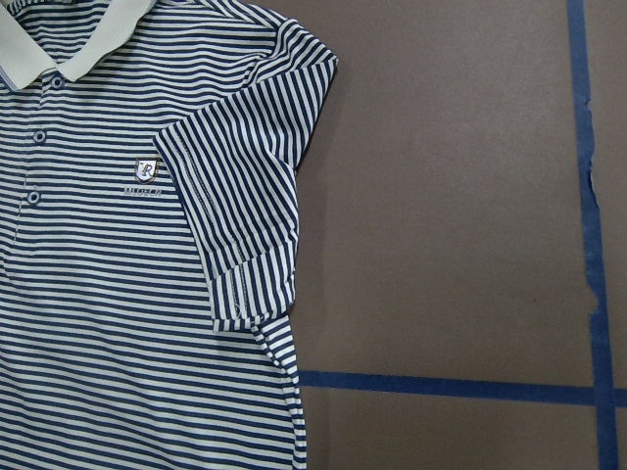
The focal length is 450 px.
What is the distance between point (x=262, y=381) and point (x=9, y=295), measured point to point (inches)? From point (x=262, y=381) to point (x=9, y=295) it is 8.5 inches.
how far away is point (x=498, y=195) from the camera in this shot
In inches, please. The image puts point (x=498, y=195) at a depth of 11.2 inches.
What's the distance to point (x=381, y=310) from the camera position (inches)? The z-distance from the camera to point (x=381, y=310) is 11.3 inches.
